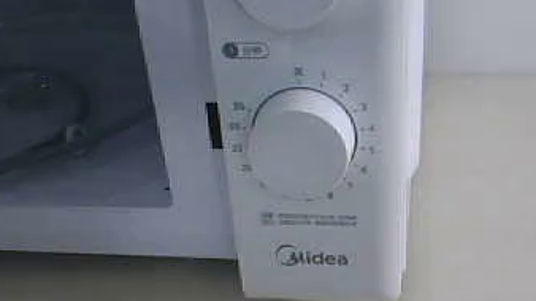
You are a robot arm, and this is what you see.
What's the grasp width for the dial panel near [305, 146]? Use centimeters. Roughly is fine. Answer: about 4 centimeters
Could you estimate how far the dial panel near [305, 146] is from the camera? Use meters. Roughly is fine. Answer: about 0.32 meters
